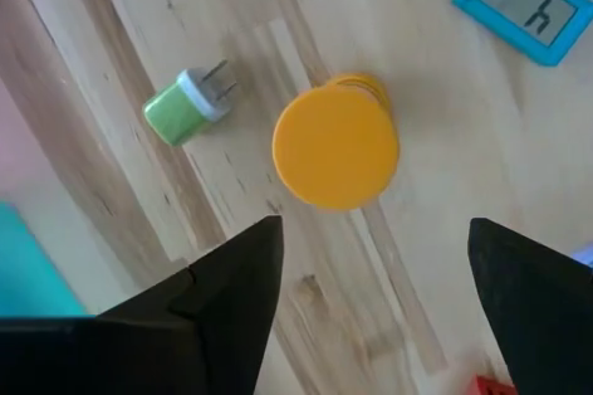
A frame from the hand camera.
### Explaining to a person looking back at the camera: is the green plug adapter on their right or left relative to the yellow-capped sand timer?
right

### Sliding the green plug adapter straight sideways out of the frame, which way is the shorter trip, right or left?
left

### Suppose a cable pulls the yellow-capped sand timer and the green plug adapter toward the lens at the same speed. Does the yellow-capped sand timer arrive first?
yes

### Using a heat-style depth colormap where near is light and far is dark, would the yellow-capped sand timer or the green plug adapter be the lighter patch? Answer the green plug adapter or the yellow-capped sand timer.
the yellow-capped sand timer

